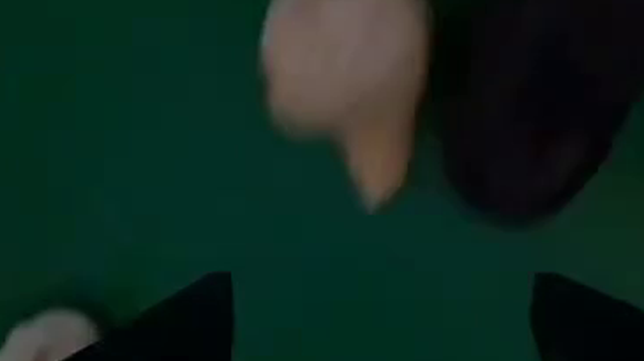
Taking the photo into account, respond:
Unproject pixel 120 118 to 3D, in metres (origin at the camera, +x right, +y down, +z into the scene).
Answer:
(-0.060, -0.018, 0.173)

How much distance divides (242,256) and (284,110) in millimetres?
73

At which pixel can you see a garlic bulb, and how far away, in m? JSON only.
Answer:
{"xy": [339, 44], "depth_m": 0.112}

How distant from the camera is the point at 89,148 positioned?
0.18 m

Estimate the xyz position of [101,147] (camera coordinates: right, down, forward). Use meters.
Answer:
(-0.068, -0.010, 0.179)

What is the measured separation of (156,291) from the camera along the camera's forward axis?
0.20m

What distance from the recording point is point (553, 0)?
0.343 feet

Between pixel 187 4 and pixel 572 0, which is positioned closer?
pixel 572 0

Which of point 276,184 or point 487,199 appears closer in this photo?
point 487,199

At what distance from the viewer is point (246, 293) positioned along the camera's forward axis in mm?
191

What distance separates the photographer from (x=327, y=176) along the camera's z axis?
0.552 ft

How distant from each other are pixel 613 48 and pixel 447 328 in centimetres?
10.6

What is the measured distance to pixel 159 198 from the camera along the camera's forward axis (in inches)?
7.19

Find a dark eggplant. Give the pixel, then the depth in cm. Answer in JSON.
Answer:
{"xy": [569, 53], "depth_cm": 10.7}

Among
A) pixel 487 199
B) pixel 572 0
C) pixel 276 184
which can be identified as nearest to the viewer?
pixel 572 0

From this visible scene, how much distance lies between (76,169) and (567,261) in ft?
0.50

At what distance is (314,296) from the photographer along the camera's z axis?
0.19m

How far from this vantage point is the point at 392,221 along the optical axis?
169 mm

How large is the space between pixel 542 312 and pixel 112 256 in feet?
0.48
